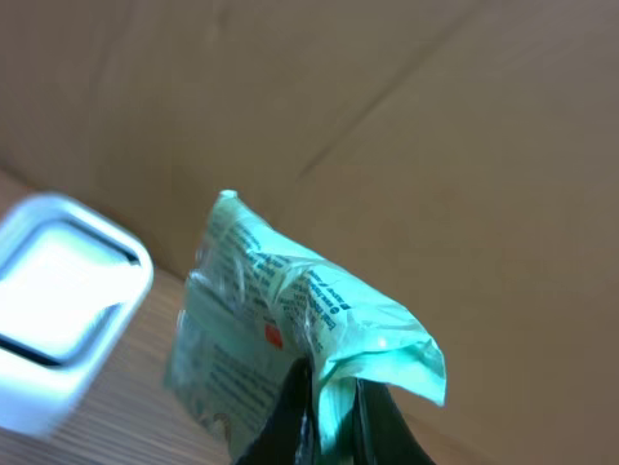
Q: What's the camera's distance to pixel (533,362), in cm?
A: Around 38.7 centimeters
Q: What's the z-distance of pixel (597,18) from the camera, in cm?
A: Around 19.8 centimeters
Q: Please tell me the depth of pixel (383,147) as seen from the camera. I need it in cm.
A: Around 27.7 centimeters
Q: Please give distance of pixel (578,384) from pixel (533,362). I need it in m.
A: Around 0.055 meters
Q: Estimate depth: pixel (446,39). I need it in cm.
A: Around 22.3 centimeters
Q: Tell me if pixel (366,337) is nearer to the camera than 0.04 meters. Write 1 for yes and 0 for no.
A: 0
